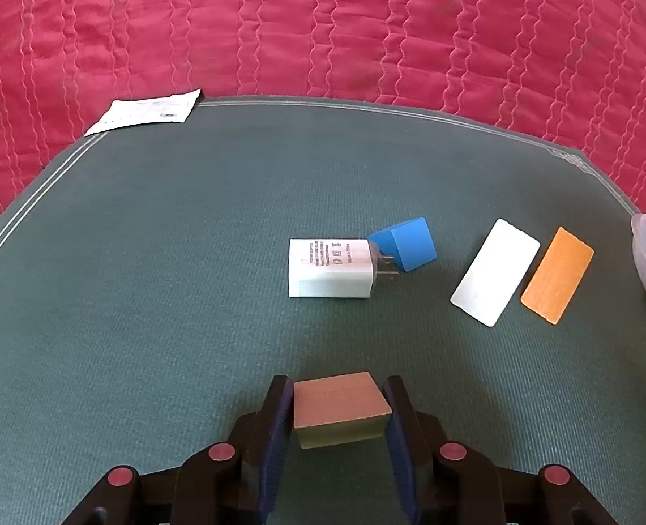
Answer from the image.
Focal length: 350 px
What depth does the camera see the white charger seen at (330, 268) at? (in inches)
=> 6.7 in
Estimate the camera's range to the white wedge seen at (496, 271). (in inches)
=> 7.1 in
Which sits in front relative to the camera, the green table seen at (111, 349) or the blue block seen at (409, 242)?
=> The green table
